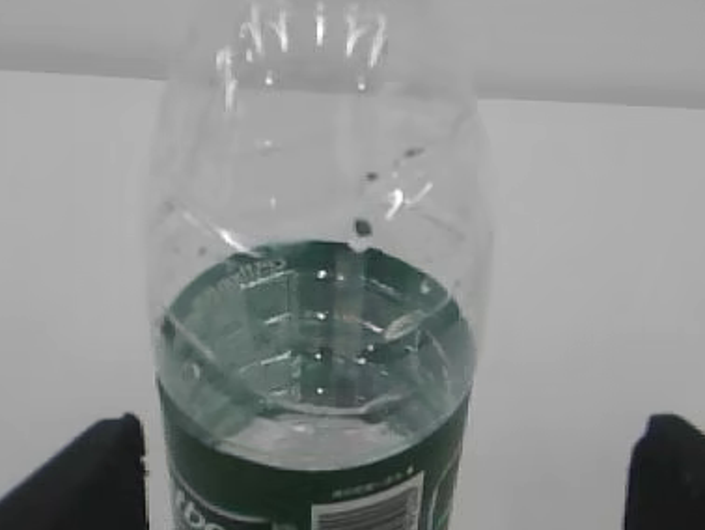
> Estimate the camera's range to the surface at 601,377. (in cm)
Depth: 27.7 centimeters.
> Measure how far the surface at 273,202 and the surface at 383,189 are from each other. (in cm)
Close to 4.3 centimeters.
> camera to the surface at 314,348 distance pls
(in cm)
It's roughly 14.2 centimeters from the lens.
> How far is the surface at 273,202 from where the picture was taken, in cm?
Approximately 34.7 centimeters.
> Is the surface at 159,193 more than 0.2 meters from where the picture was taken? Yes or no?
Yes.
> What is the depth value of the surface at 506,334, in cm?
That's 29.1 centimeters.
